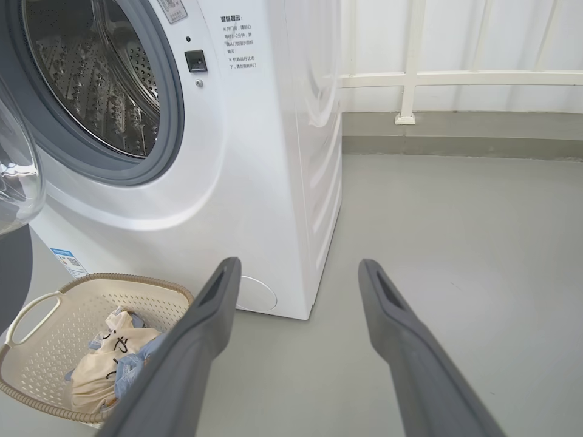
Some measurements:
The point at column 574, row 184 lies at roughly 80 cm from the camera.
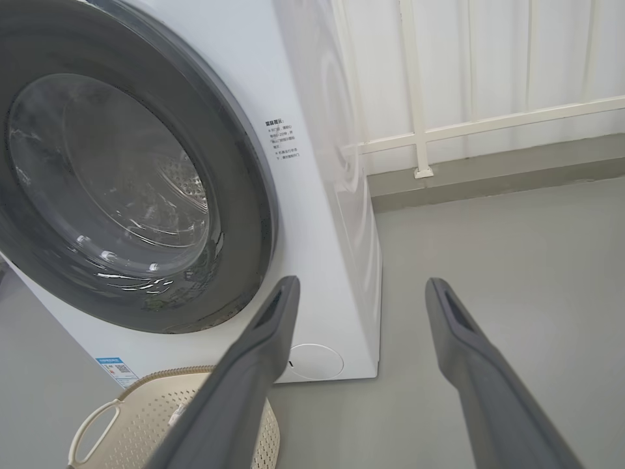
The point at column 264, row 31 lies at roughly 32 cm from the camera.
